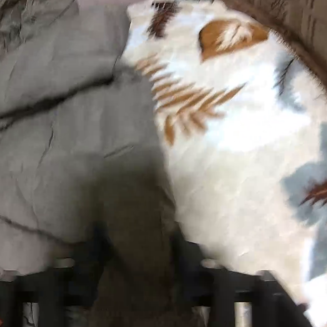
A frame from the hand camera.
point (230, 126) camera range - 15.5 cm.
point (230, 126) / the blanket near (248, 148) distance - 2.5 cm.
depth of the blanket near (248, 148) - 14.2 cm.
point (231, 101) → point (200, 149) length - 6.4 cm.
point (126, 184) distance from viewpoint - 13.2 cm.
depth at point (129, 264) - 10.9 cm.
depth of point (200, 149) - 14.7 cm.
